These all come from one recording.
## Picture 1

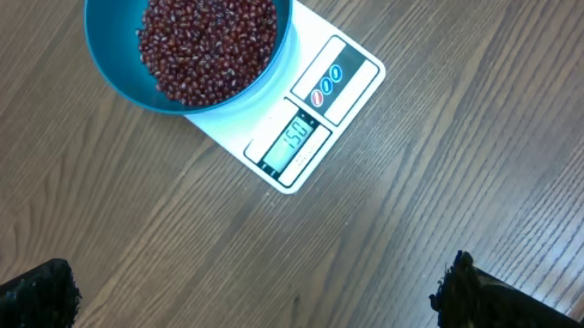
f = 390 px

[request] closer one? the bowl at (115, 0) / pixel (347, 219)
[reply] bowl at (115, 0)
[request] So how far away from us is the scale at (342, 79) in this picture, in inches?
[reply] 14.2
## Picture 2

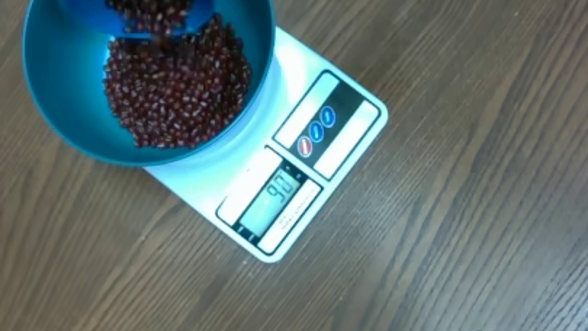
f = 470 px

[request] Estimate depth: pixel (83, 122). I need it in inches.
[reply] 12.8
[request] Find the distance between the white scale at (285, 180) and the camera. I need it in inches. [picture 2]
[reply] 14.4
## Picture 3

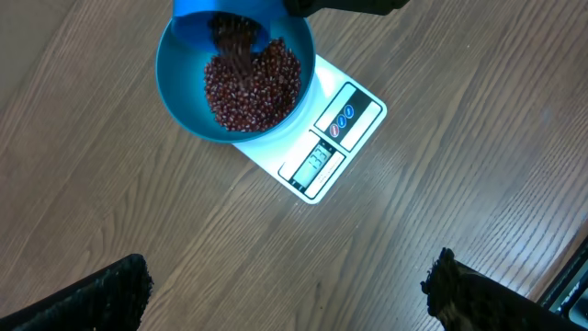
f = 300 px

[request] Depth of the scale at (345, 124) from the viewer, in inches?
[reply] 14.2
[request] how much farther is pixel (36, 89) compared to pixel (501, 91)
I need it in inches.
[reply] 3.9
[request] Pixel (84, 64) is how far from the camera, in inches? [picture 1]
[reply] 15.8
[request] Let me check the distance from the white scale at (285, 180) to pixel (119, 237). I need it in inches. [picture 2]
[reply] 5.8
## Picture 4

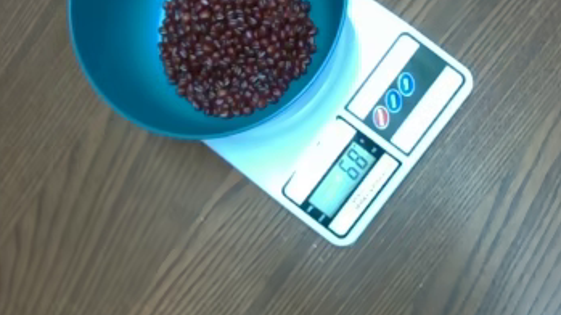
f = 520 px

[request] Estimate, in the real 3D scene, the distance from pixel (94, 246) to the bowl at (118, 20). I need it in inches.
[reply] 6.9
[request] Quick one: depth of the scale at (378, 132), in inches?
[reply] 14.1
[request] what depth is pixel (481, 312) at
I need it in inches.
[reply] 13.7
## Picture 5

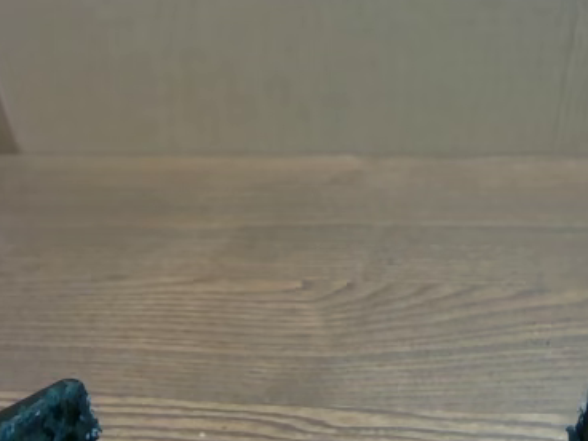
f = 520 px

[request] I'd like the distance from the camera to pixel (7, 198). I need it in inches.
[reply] 23.1
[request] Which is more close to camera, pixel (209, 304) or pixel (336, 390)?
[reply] pixel (336, 390)
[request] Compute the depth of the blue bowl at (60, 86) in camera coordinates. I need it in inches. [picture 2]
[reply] 12.6
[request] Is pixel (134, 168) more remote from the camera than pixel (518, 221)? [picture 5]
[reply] yes
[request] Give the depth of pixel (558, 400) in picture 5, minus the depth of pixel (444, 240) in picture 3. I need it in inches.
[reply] -2.9
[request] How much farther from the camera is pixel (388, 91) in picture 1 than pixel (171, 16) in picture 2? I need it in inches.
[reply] 4.1
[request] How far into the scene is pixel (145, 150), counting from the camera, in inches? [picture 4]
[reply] 16.2
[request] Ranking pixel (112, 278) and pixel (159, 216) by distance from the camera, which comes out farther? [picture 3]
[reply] pixel (159, 216)
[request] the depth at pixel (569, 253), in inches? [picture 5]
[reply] 15.7
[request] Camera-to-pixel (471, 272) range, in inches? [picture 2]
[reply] 14.4
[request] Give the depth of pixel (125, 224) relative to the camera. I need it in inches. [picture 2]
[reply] 15.0
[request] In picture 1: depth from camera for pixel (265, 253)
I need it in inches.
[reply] 15.0
